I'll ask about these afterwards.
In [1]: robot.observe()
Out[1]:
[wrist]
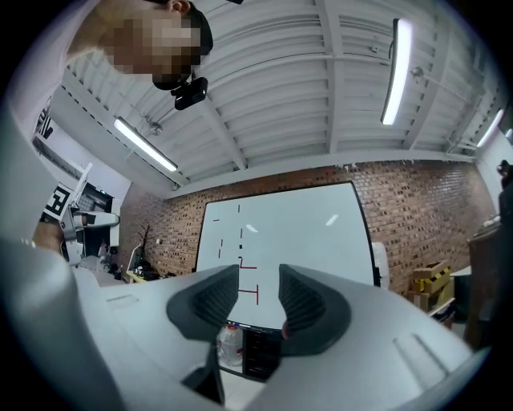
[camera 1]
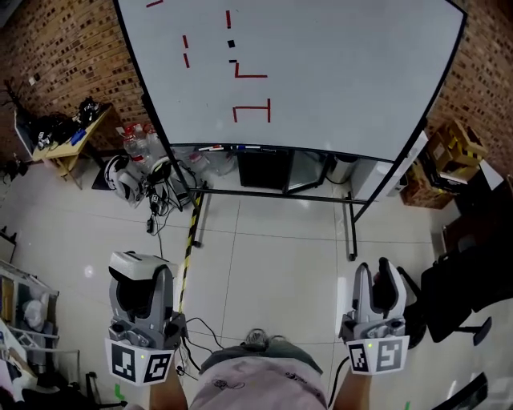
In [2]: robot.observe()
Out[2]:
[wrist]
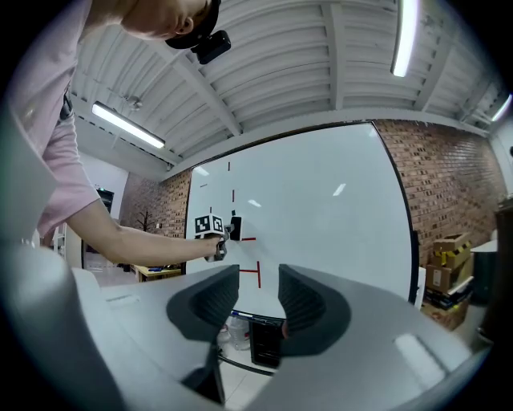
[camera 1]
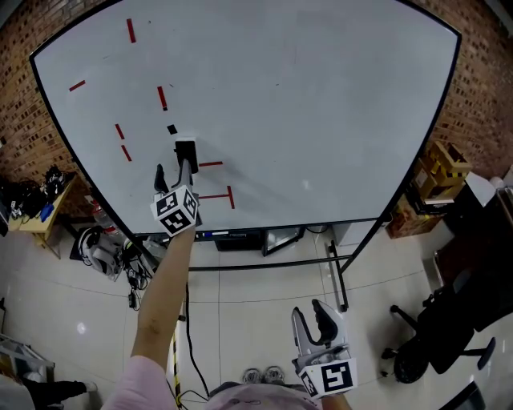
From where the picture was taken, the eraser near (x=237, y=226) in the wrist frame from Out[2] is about 0.56 m away.
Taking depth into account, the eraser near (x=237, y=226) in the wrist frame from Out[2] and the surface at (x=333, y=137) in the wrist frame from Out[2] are 0.64 m apart.
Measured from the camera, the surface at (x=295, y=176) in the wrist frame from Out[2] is 0.52 m away.
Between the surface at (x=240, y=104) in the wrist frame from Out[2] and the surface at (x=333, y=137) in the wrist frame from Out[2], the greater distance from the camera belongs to the surface at (x=240, y=104) in the wrist frame from Out[2].
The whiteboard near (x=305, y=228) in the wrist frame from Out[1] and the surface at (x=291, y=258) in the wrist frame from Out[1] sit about 0.19 m from each other.
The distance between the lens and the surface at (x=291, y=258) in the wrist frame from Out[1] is 0.65 m.
